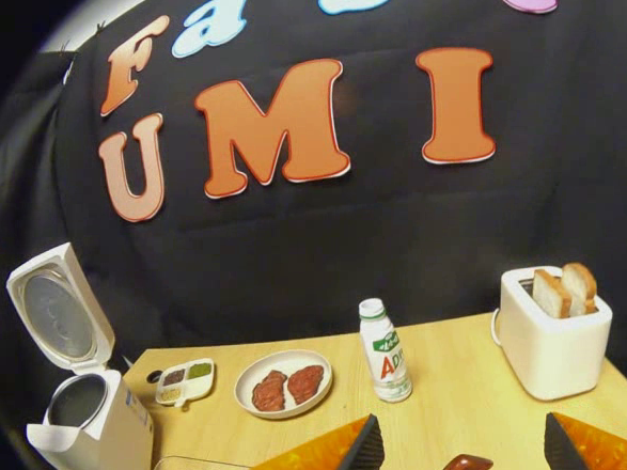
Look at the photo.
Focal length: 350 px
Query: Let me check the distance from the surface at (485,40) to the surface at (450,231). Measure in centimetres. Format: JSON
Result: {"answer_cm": 52}
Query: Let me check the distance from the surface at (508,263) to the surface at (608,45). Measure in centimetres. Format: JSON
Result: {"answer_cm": 70}
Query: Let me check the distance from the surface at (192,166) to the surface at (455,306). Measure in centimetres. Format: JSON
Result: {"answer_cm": 78}
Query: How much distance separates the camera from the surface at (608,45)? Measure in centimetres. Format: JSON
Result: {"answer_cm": 47}
